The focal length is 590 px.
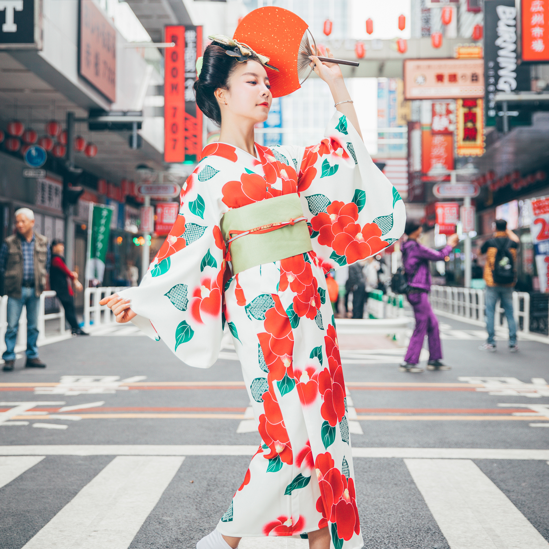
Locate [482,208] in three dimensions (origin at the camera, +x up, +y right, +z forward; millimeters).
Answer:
(3236, 10154, 28859)

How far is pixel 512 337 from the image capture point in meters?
9.07

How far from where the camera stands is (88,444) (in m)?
3.95

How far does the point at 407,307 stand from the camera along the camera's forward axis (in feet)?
67.7

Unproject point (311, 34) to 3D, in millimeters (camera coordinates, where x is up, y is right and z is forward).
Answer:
(912, 140, 2252)

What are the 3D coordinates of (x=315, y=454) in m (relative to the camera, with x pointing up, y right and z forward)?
(-0.57, 0.13, 1.88)

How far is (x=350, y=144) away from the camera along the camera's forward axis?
219 cm

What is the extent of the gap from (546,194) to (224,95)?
20.1m

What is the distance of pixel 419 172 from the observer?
81.5ft

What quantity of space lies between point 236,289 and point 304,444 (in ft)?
1.82

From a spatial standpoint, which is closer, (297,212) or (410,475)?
(297,212)

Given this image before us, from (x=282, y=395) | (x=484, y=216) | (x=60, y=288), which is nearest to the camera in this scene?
(x=282, y=395)

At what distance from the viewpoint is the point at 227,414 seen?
4.82 m

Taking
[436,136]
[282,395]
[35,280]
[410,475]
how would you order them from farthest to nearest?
[436,136], [35,280], [410,475], [282,395]

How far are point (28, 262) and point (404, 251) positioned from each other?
14.6ft

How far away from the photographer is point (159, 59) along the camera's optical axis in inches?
755

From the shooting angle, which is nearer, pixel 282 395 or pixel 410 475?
pixel 282 395

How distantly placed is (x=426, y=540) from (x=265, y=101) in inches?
74.5

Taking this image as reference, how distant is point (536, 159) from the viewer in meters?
20.4

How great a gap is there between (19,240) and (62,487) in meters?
4.55

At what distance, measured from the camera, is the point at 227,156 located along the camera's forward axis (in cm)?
205

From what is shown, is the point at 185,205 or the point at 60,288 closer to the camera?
the point at 185,205

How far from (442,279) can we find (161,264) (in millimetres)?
27685
